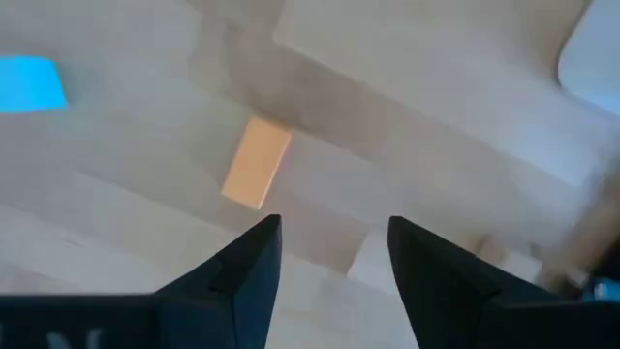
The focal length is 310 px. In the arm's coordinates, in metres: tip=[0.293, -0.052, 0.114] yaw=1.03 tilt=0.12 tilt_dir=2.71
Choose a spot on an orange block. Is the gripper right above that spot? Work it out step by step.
Orange block: at (265, 140)
Where the gripper would land: (324, 157)
Offset right in the image ≈ -0.042 m
Offset up in the image ≈ 0.015 m
Image right, in the arm's axes = (cos(yaw), sin(yaw)) = (cos(1.03), sin(1.03)) = (0.515, 0.857)
Image up, in the arm's axes = (-sin(yaw), cos(yaw)) = (-0.857, 0.515)
Move = offset right × image right + offset up × image up = -0.042 × (0.515, 0.857) + 0.015 × (-0.857, 0.515) = (-0.034, -0.028) m
New position = tip + move = (0.293, -0.052) + (-0.034, -0.028) = (0.259, -0.080) m
Length of the move = √((-0.034)² + (-0.028)²) = 0.044 m
Lined up (within 0.02 m)? 0.044 ≥ 0.02, so no
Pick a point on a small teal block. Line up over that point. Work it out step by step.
Small teal block: at (31, 83)
Where the gripper would land: (324, 157)
Offset right in the image ≈ -0.184 m
Offset up in the image ≈ 0.053 m
Image right, in the arm's axes = (cos(yaw), sin(yaw)) = (cos(1.03), sin(1.03)) = (0.515, 0.857)
Image up, in the arm's axes = (-sin(yaw), cos(yaw)) = (-0.857, 0.515)
Move = offset right × image right + offset up × image up = -0.184 × (0.515, 0.857) + 0.053 × (-0.857, 0.515) = (-0.140, -0.130) m
New position = tip + move = (0.293, -0.052) + (-0.140, -0.130) = (0.153, -0.182) m
Length of the move = √((-0.140)² + (-0.130)²) = 0.191 m
Lined up before moving (within 0.02 m)? 0.191 ≥ 0.02, so no
